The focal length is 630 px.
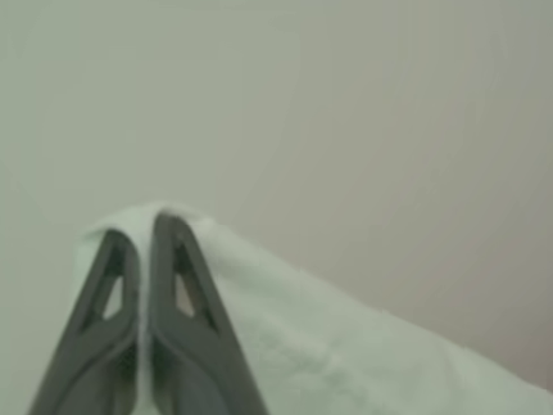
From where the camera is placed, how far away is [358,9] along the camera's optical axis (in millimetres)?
361

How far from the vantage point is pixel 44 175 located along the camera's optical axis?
0.31m

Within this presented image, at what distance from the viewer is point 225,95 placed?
1.106 ft

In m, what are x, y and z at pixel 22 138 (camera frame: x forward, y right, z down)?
(0.296, -0.126, -0.034)

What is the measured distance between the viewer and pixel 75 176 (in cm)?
31.0

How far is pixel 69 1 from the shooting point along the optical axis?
28.6 cm

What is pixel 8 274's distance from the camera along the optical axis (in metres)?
0.31

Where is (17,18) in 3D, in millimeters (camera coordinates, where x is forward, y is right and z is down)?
(276, -121, -90)

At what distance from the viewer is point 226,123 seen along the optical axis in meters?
0.34

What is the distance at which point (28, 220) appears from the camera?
1.008 ft

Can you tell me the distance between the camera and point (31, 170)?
0.995 ft
